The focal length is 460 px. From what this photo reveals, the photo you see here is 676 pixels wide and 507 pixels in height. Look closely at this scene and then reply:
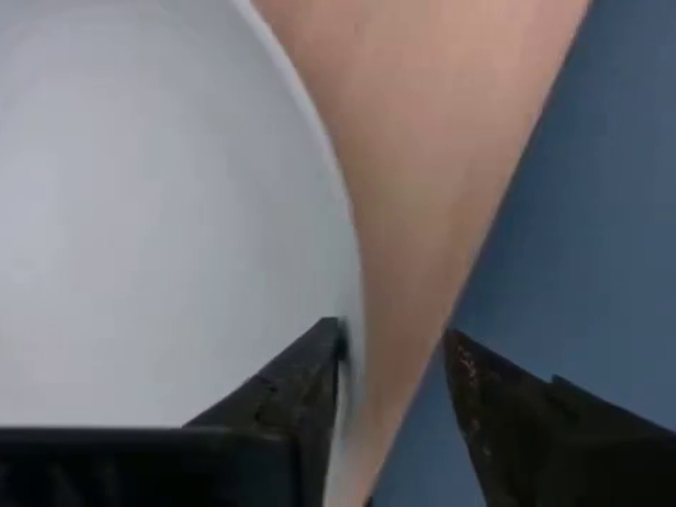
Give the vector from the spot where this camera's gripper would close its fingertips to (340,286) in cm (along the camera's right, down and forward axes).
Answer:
(-1.1, -1.1, 0.3)

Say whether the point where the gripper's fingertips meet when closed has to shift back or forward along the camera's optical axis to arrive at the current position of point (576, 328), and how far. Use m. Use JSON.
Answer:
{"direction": "forward", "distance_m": 0.026}

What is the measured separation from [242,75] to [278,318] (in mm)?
64

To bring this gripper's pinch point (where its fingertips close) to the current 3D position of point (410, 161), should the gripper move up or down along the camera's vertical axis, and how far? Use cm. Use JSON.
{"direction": "up", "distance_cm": 4.1}

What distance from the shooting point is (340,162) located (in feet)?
0.376

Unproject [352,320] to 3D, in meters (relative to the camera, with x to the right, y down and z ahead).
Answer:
(0.004, 0.016, 0.112)

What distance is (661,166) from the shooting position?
12.0 cm

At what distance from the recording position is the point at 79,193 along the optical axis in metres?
0.147

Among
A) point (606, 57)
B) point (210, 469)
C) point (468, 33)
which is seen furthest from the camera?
point (606, 57)

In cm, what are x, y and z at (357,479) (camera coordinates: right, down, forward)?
(0.5, 6.3, 12.6)

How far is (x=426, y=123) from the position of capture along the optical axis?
10.4cm

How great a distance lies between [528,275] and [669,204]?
41 mm

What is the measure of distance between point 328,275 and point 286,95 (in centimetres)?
4.4

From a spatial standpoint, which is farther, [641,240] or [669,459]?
[641,240]

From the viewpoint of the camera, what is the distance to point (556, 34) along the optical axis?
0.089 meters

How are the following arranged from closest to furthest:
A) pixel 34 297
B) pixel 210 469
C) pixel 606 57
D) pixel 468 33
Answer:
pixel 210 469 < pixel 468 33 < pixel 606 57 < pixel 34 297

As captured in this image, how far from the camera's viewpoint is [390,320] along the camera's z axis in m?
0.116

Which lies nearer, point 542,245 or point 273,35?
point 273,35

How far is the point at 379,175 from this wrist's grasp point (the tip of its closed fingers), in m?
0.038

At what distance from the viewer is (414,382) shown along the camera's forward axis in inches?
4.59

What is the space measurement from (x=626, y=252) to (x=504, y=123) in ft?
0.204

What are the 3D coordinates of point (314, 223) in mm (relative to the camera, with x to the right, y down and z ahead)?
(-6, -7, 113)

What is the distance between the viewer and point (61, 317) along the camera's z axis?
0.527 feet

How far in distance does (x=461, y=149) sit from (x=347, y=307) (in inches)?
1.79

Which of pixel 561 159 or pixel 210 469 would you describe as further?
pixel 561 159

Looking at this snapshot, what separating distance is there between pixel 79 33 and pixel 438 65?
0.338ft

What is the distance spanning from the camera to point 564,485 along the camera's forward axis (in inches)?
2.24
